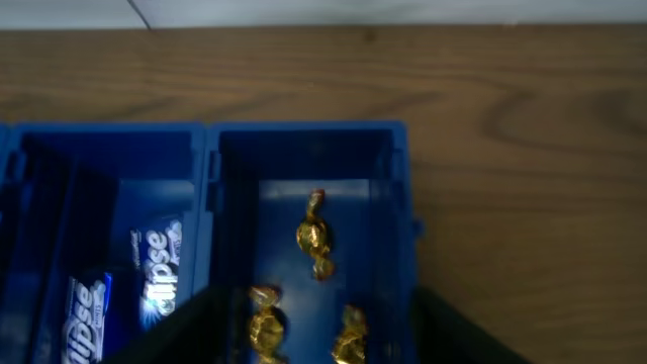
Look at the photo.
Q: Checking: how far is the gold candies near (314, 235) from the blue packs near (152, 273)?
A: 10.4 centimetres
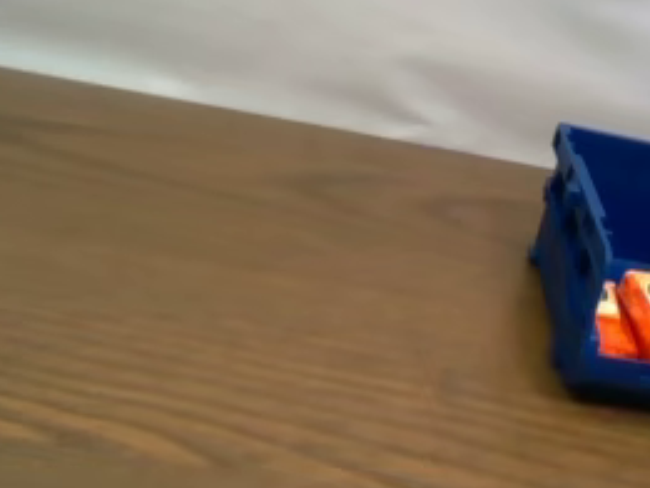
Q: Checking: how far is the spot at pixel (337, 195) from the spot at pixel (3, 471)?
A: 27.6 centimetres
